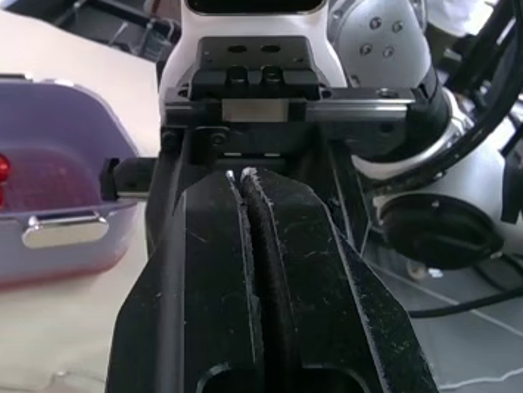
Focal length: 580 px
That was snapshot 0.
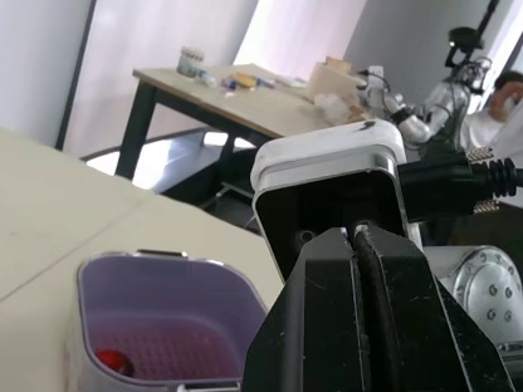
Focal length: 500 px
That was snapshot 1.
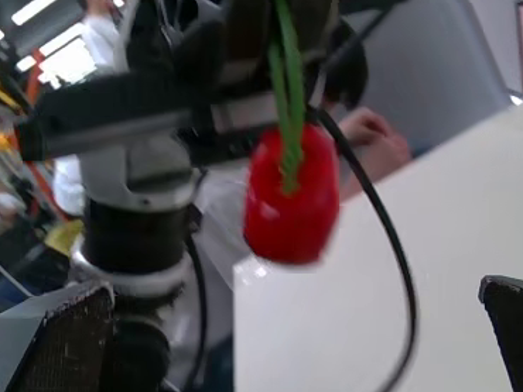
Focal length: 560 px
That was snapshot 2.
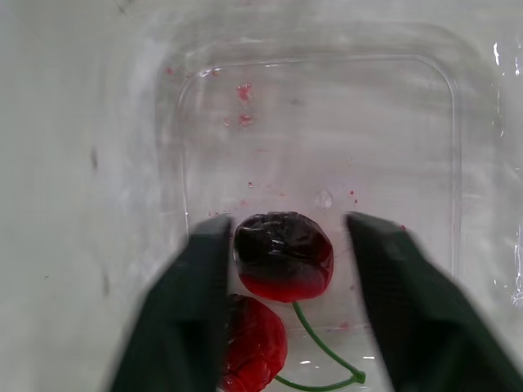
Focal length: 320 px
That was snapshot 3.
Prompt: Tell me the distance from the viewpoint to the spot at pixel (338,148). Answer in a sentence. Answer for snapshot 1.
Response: The spot at pixel (338,148) has a depth from the camera of 13.9 centimetres.

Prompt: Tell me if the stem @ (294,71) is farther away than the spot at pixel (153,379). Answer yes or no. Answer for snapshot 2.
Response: No.

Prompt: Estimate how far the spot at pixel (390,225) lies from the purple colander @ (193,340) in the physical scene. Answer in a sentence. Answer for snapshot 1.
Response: Taking depth into account, the purple colander @ (193,340) and the spot at pixel (390,225) are 32.9 centimetres apart.

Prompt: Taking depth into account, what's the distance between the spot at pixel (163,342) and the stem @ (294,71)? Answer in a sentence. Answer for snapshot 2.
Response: The spot at pixel (163,342) and the stem @ (294,71) sit about 25.5 centimetres from each other.

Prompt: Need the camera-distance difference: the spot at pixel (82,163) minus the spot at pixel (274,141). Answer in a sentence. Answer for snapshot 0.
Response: The depth of the spot at pixel (82,163) exceeds that of the spot at pixel (274,141) by 28.0 centimetres.

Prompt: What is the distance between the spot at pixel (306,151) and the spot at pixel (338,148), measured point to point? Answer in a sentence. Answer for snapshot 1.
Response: The spot at pixel (306,151) and the spot at pixel (338,148) are 1.0 centimetres apart.

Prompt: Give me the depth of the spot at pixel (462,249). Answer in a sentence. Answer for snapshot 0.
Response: The distance between the lens and the spot at pixel (462,249) is 34.2 centimetres.

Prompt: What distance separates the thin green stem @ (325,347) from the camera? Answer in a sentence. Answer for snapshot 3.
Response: The thin green stem @ (325,347) appears at a camera distance of 11.1 centimetres.

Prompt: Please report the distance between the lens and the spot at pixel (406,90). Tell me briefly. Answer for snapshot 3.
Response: The depth of the spot at pixel (406,90) is 10.9 centimetres.

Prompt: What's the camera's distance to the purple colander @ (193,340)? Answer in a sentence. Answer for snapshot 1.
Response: The distance from the camera to the purple colander @ (193,340) comes out to 43.5 centimetres.

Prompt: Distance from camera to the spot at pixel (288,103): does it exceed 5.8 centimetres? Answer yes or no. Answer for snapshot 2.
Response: Yes.

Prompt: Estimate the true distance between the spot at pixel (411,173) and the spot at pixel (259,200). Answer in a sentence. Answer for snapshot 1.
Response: Taking depth into account, the spot at pixel (411,173) and the spot at pixel (259,200) are 4.5 centimetres apart.

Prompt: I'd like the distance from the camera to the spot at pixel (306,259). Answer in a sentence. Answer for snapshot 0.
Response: From where the picture was taken, the spot at pixel (306,259) is about 6.9 centimetres away.

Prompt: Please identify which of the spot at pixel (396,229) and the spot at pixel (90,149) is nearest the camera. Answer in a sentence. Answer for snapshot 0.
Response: Of the two, the spot at pixel (396,229) and the spot at pixel (90,149), the one nearest the camera is the spot at pixel (396,229).

